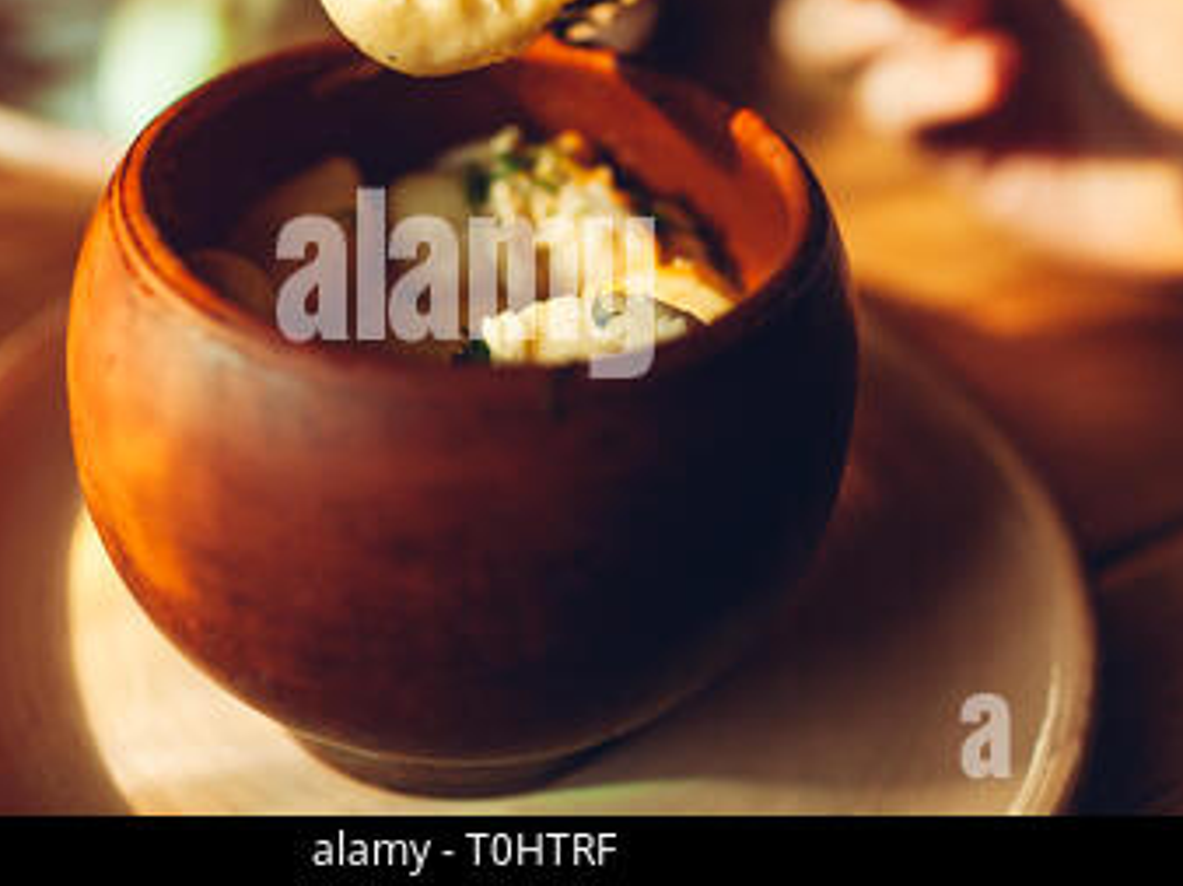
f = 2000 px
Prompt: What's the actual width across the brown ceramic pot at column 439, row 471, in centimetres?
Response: 10.8 cm

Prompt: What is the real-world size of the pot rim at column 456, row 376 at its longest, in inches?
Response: 4.0 in

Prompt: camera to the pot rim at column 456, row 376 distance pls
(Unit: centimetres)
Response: 26.8 cm

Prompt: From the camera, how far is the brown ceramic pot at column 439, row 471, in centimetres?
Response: 26.9 cm

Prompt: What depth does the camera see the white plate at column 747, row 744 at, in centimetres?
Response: 32.2 cm

